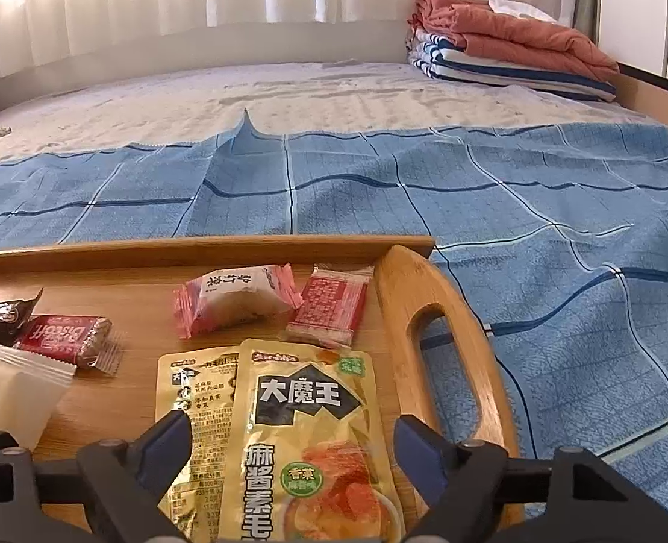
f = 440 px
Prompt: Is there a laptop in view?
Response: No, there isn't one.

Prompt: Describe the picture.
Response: A wooden tray holding packaged snacks rests on a bed with a blue checked cover, with folded bedding behind it and black gripper fingers in front.

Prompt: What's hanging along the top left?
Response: Curtain

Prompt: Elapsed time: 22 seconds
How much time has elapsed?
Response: 22 seconds have elapsed.

Prompt: Which object, the point at (77,237) or the blue checked sheet at (575,264), has more distance to the camera?
Response: the point at (77,237)

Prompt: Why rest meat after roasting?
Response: Resting helps the meat keep its juices when it is cut.

